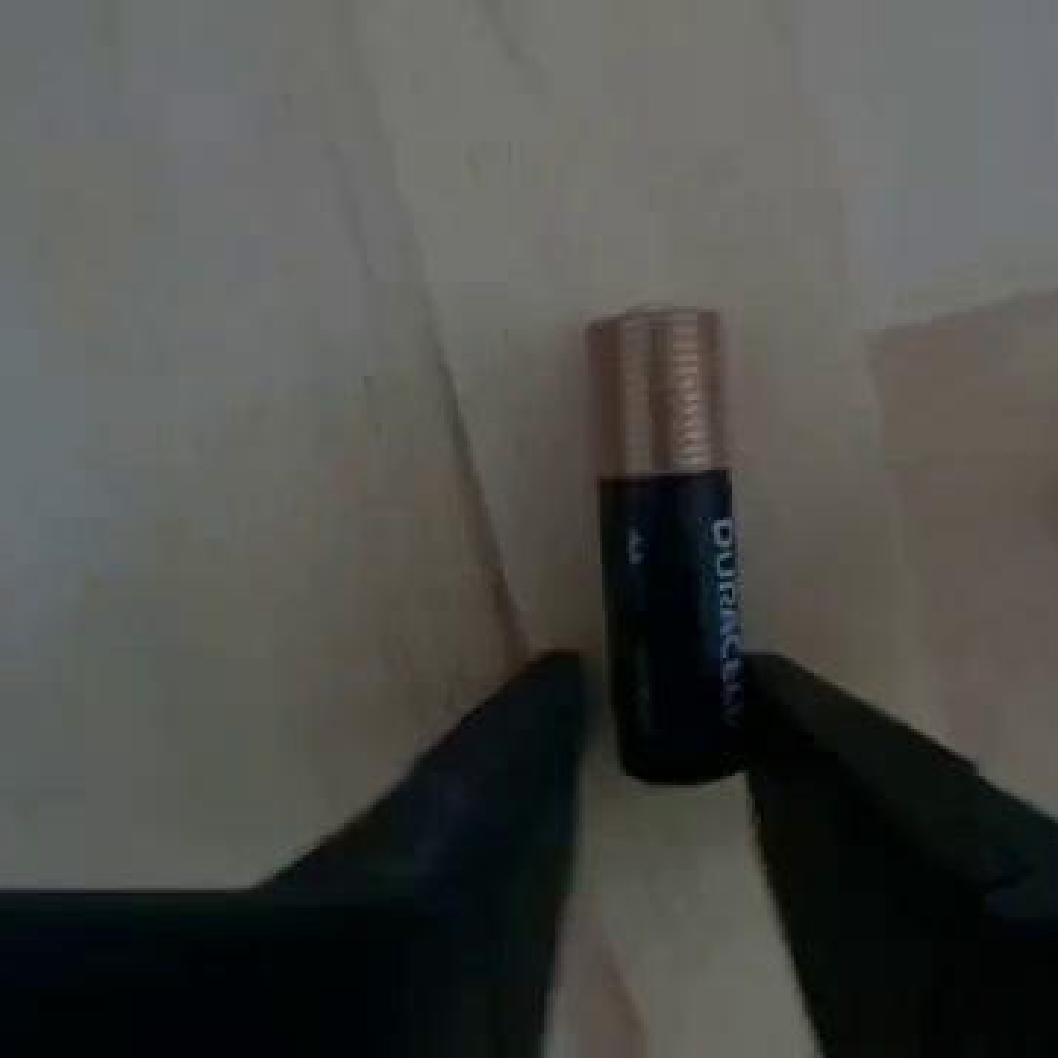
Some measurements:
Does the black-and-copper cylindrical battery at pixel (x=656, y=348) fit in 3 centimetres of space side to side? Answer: yes
